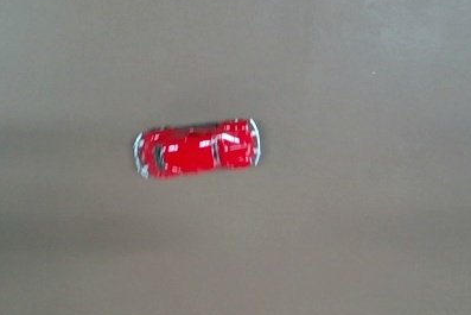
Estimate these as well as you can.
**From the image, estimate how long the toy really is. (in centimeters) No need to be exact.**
about 12 cm

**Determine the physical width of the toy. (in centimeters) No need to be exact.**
about 4 cm

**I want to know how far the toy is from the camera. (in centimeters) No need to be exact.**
about 42 cm

